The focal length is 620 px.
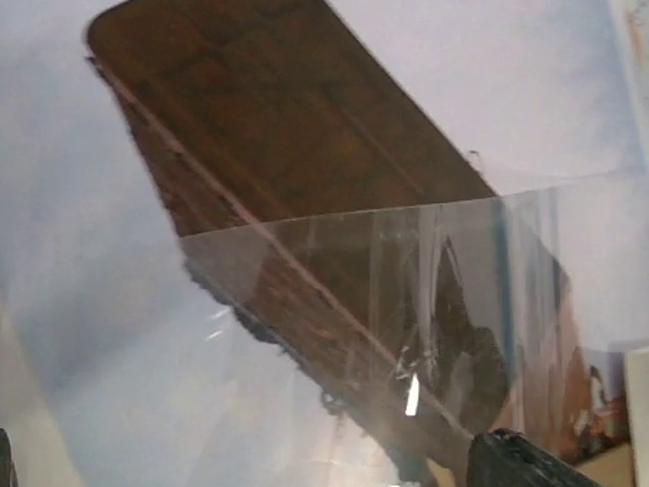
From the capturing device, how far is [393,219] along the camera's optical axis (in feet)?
0.547

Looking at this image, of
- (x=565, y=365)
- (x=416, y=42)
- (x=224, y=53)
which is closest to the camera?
(x=224, y=53)

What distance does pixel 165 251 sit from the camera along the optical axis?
0.118 meters

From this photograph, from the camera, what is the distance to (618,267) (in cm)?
26.1

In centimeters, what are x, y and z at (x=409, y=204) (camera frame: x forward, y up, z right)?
(17.2, 1.1, 2.2)

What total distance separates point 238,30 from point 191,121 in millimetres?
26

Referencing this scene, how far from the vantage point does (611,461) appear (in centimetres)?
23.7

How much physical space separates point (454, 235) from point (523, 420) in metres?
0.065

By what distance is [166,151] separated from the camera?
12.0 cm

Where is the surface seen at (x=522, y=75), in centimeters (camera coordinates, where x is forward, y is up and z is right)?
(22.0, 5.6, 6.5)

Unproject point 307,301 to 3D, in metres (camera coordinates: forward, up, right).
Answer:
(0.143, -0.013, -0.004)

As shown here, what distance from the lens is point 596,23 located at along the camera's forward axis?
0.867 ft

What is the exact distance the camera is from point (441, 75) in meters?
0.187

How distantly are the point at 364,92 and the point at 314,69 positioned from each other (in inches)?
0.70

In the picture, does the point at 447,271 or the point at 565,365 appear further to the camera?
the point at 565,365

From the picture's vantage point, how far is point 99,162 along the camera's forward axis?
0.109 meters

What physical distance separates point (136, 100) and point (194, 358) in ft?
0.170

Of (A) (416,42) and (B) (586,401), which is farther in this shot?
(B) (586,401)

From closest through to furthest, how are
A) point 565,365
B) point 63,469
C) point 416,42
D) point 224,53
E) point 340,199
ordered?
point 63,469 < point 224,53 < point 340,199 < point 416,42 < point 565,365

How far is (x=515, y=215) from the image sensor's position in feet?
0.689

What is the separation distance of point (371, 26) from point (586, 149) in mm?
120

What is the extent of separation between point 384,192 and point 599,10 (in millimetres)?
161

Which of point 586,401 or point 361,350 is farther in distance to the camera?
point 586,401
